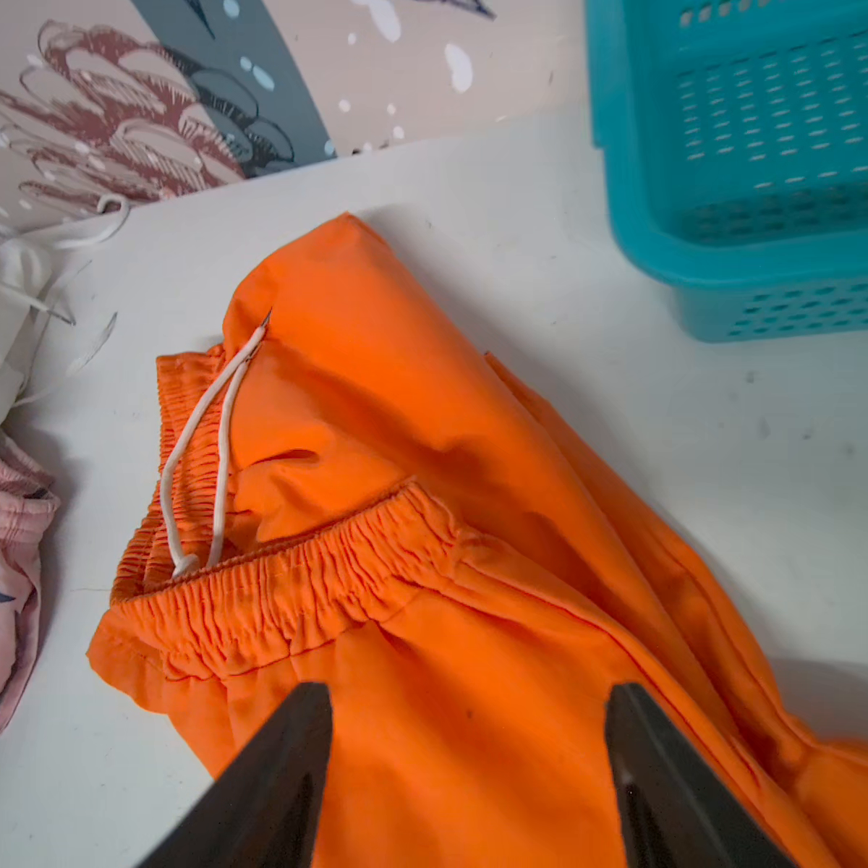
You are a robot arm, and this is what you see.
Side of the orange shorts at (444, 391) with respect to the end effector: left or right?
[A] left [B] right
A
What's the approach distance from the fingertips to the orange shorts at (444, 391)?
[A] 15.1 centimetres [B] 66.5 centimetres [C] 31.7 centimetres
A
